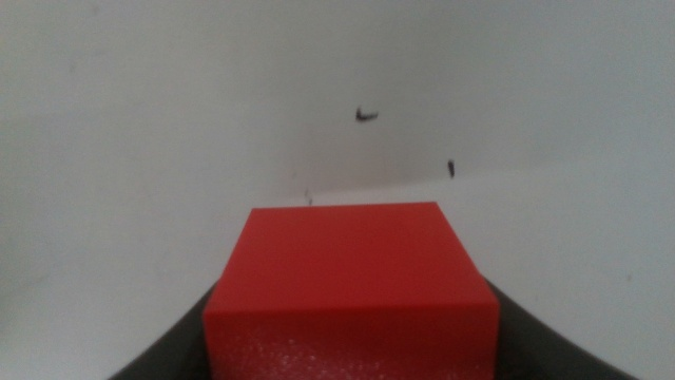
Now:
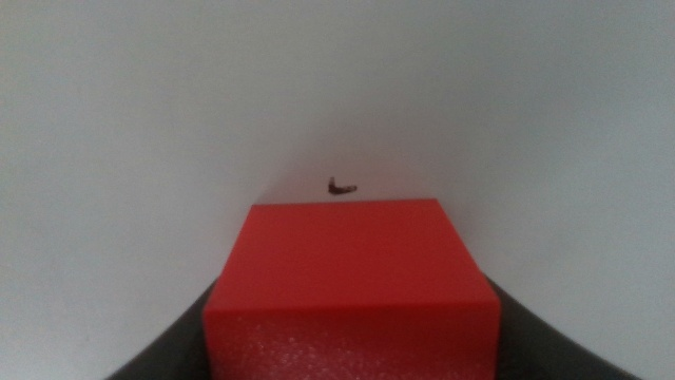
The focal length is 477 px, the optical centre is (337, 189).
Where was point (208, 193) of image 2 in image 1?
[263, 127]
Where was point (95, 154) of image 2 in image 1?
[179, 98]
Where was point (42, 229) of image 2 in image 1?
[139, 159]
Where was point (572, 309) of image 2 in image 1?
[553, 215]
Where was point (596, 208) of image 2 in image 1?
[566, 129]
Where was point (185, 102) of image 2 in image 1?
[245, 56]
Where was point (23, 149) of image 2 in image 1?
[126, 96]
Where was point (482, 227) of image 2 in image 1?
[476, 148]
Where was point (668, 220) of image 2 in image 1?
[625, 137]
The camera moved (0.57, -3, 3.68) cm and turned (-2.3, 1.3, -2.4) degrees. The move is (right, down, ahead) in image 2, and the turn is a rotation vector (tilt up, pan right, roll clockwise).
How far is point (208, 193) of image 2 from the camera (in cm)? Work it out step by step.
In image 1: (263, 127)
Lens distortion: small
With the camera's turn undone = (263, 127) rotated by (2.3, -1.3, 2.4) degrees = (254, 104)
Disparity in y = 104 - 193 = -89 px
Pixels from centre = 104 - 189 = -85 px
Depth = (focal length * move down - pixels from centre * move ahead) / disparity = (477 * (-3) - (-85) * 3.68) / (-89) = (-1431 - (-312.8)) / (-89) = -1118.2 / (-89) = 12.6 cm
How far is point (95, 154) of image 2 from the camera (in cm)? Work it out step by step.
In image 1: (179, 98)
Lens distortion: small
With the camera's turn undone = (179, 98) rotated by (2.3, -1.3, 2.4) degrees = (170, 70)
Disparity in y = 70 - 154 = -84 px
Pixels from centre = 70 - 189 = -119 px
Depth = (focal length * move down - pixels from centre * move ahead) / disparity = (477 * (-3) - (-119) * 3.68) / (-84) = (-1431 - (-437.92)) / (-84) = -993.08 / (-84) = 11.8 cm
